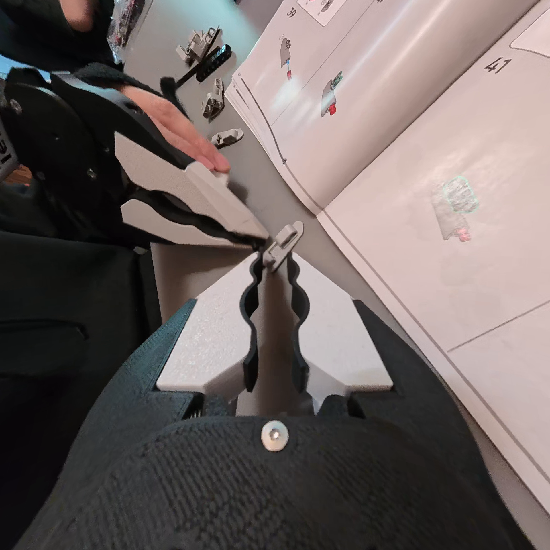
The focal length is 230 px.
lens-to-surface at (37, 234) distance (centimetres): 29
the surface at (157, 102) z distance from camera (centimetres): 15
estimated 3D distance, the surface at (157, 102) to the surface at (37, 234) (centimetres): 27
